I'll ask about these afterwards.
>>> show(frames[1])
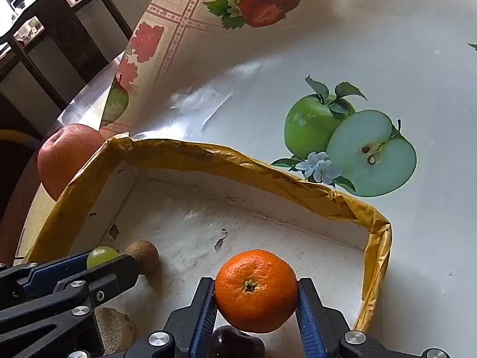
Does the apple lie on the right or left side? right
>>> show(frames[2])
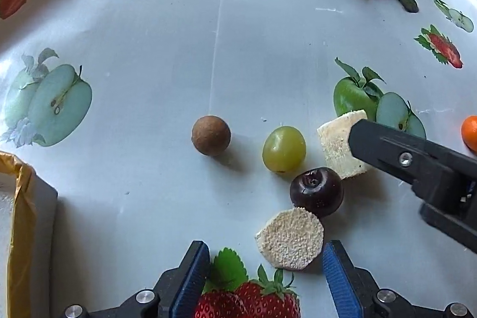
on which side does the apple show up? left
